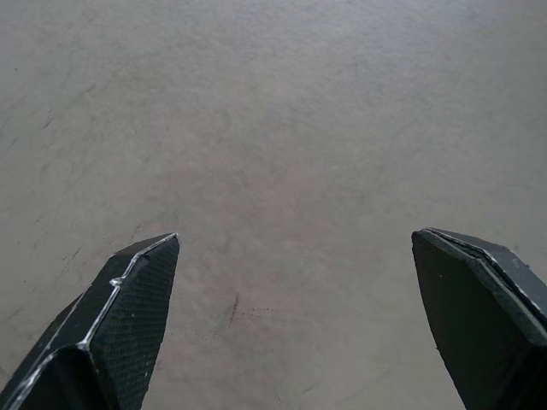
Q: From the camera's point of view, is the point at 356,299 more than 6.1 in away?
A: No
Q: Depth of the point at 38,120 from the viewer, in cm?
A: 14.2
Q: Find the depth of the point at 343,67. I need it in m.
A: 0.162
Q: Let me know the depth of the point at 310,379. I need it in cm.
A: 11.3
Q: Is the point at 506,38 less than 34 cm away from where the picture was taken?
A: Yes
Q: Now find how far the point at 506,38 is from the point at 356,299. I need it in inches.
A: 6.4
